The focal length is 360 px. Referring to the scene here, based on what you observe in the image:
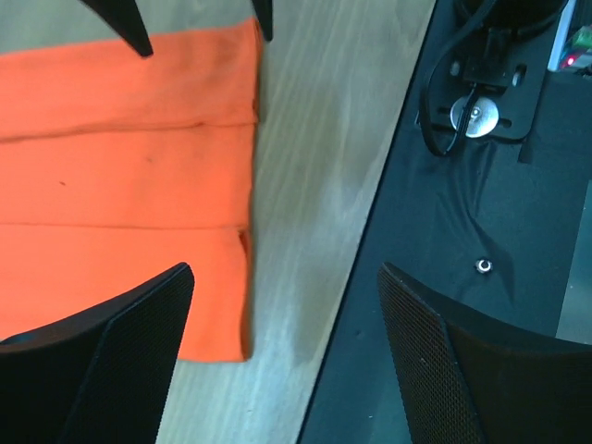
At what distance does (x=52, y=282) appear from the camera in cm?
28.4

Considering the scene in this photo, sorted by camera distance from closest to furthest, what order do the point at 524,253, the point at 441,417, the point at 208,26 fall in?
1. the point at 441,417
2. the point at 524,253
3. the point at 208,26

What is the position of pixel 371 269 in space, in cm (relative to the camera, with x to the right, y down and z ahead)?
(4.8, 2.8, 24.0)

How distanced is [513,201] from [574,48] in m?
0.104

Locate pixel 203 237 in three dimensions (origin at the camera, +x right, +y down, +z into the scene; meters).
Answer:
(-0.070, 0.007, 0.265)

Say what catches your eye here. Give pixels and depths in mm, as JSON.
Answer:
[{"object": "t-shirt", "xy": [120, 175], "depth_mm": 292}]

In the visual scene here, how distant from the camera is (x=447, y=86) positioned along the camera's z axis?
246 mm

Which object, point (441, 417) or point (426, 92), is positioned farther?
point (426, 92)

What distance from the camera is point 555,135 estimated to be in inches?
8.93

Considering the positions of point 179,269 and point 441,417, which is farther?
point 179,269

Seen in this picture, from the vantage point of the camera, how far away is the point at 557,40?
23.2 centimetres

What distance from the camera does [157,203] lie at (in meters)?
0.280

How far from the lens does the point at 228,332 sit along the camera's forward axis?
0.244 metres

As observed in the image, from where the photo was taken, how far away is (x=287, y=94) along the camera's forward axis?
0.276m

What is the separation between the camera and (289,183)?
10.33 inches

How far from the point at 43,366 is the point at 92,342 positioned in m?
0.015

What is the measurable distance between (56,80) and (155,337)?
1.033 ft

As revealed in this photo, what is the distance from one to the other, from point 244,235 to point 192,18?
0.199m
